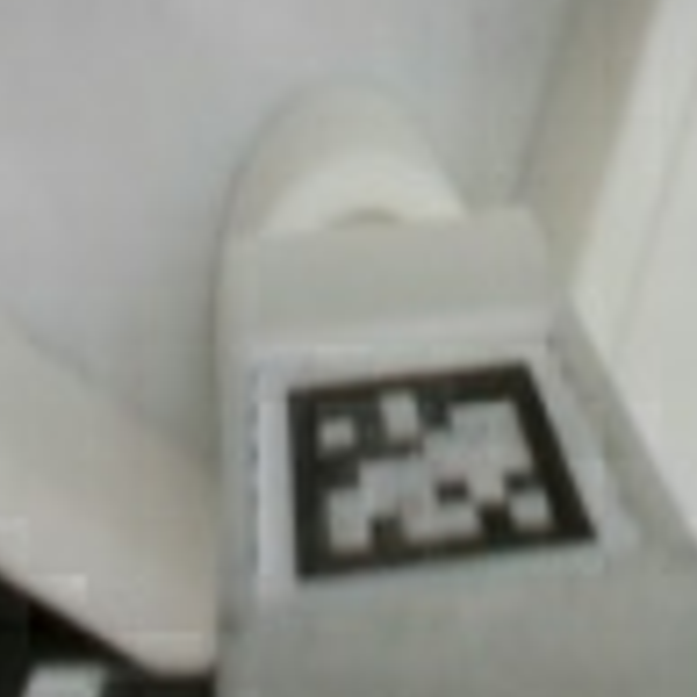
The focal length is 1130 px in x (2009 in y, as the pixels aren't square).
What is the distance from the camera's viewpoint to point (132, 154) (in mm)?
147

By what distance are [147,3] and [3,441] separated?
0.037 metres

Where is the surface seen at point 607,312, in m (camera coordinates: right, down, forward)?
(0.030, -0.002, 0.131)

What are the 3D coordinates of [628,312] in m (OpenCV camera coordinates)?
(0.033, -0.002, 0.131)

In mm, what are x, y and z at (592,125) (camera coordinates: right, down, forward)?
(29, -15, 135)

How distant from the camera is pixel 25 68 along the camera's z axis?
0.471ft

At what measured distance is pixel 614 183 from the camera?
0.422 ft

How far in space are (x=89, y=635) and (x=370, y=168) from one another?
57mm

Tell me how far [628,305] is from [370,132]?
33 mm

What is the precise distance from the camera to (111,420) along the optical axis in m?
0.146

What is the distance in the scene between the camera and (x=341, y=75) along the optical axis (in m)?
0.148

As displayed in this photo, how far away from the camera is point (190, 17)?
5.70 inches

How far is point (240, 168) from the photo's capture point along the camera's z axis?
0.149 metres

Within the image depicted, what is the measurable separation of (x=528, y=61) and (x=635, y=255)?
2.8cm

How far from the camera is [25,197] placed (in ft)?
0.480

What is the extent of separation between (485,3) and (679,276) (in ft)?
0.113

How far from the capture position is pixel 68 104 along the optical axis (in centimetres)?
14.5
